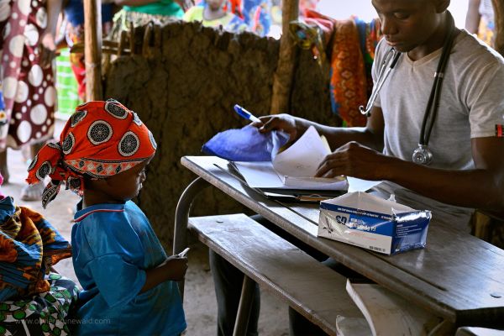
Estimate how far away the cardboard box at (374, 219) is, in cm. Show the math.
Endpoints: (319, 208), (427, 232)
Actual size ~ 25.4 cm
Apparent size = sqrt((427 - 319)**2 + (232 - 208)**2) = 111 px
Focal length ~ 660 px
Depth = focal length * actual size / apparent size = 660 * 25.4 / 111 = 151.0 cm
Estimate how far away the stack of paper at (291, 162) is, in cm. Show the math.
Endpoints: (244, 179), (347, 179)
Actual size ~ 32.0 cm
Apparent size = 347 - 244 = 103 px
Depth = focal length * actual size / apparent size = 660 * 32.0 / 103 = 205.0 cm
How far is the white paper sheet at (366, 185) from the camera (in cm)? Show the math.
Endpoints: (348, 183), (381, 182)
Actual size ~ 10.3 cm
Apparent size = sqrt((381 - 348)**2 + (183 - 182)**2) = 33 px
Depth = focal length * actual size / apparent size = 660 * 10.3 / 33 = 206.0 cm
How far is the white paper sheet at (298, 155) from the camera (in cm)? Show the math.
Endpoints: (280, 174), (324, 137)
Actual size ~ 18.0 cm
Apparent size = sqrt((324 - 280)**2 + (174 - 137)**2) = 57 px
Depth = focal length * actual size / apparent size = 660 * 18.0 / 57 = 208.4 cm
